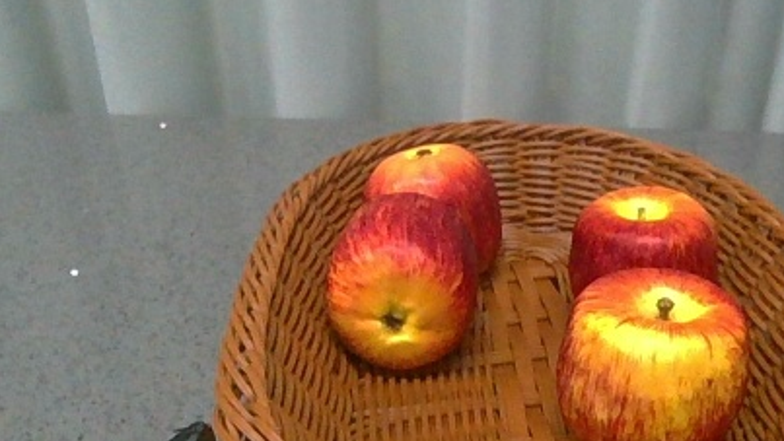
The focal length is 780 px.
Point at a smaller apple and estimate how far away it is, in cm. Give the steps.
Position in the image: (639, 226)
Opposite edges: (571, 244), (714, 229)
Apparent size = √((714 − 571)² + (244 − 229)²) = 144 px
True size ≈ 6.3 cm
Distance = focal length × true size ÷ apparent size = 780 × 6.3 ÷ 144 = 34.1 cm
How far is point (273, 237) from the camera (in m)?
0.319
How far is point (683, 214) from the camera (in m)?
0.340
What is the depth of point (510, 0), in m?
0.629
